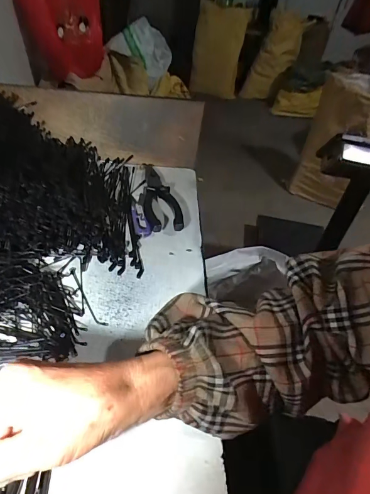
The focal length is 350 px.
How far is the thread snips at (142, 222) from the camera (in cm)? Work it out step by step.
Edge pixels: (133, 205), (145, 237)
True size parallel to the image plane ≈ 4.7 cm
Size in the image = √((145 − 133)² + (237 − 205)²) = 34 px
Depth = focal length × true size ÷ size in the image = 350 × 4.7 ÷ 34 = 48.4 cm
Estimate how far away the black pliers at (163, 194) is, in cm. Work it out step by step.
Edge pixels: (145, 166), (162, 227)
True size parallel to the image plane ≈ 9.5 cm
Size in the image = √((162 − 145)² + (227 − 166)²) = 63 px
Depth = focal length × true size ÷ size in the image = 350 × 9.5 ÷ 63 = 52.8 cm
